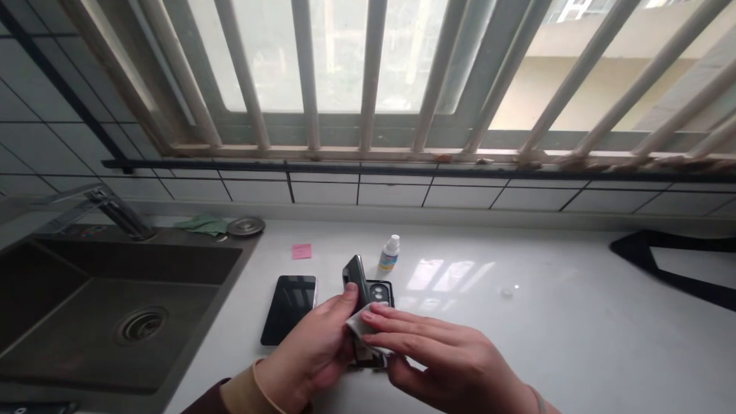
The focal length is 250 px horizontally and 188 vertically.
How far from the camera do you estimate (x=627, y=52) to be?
125.2cm

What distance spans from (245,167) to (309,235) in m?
0.238

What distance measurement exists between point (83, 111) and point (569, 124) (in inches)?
70.34

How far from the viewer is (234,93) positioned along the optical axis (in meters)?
4.886

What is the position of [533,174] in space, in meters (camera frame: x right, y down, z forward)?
(0.315, -0.081, 0.533)

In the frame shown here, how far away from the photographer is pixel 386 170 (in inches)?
20.64

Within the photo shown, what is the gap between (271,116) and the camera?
45.2 cm

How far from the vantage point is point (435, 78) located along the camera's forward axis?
16.22 inches

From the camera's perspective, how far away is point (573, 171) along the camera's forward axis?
0.533 m

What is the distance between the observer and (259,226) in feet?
1.830

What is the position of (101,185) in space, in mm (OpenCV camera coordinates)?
(-492, -55, 397)

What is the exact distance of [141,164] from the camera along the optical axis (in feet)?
1.547

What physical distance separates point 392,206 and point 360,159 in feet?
0.539

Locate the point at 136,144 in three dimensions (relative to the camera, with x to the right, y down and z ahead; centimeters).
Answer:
(-45.8, -16.5, 44.2)

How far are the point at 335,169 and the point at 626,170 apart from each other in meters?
0.541

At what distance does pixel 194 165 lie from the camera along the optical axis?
484 mm

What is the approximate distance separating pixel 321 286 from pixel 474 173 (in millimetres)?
416
